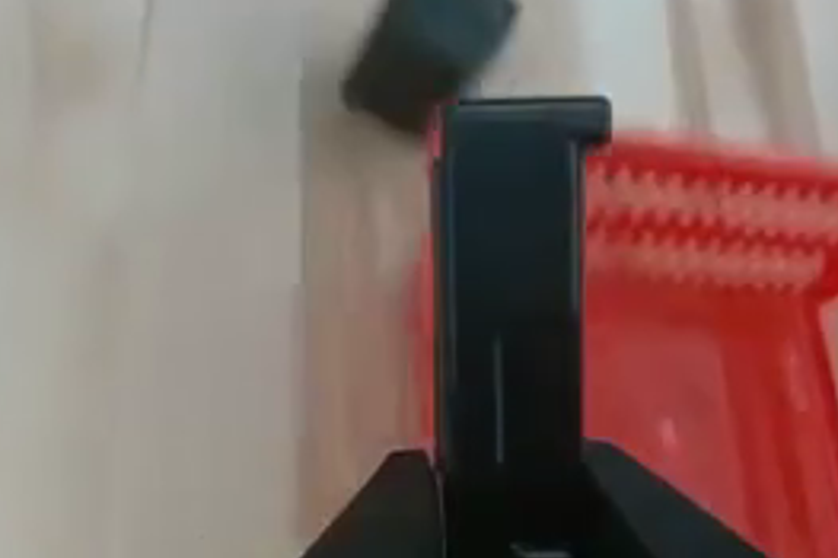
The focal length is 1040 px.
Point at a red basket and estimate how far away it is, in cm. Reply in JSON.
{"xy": [801, 345], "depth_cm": 30.6}
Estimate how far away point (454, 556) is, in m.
0.09
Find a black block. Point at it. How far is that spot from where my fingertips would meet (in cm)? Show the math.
Where the fingertips would meet: pixel (511, 488), depth ≈ 11.0 cm
Black block: pixel (447, 14), depth ≈ 25.8 cm
Ahead = object depth − fingertip depth = 25.8 − 11.0 = 14.8 cm
Right of the fingertips ≈ -0.2 cm
Down from the fingertips ≈ -9.2 cm
Straight-line distance = √(ahead² + right² + down²) = √(14.8² + (-0.2)² + (-9.2)²) = 17.4 cm
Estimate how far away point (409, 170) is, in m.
0.28
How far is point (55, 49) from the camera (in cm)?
26.2
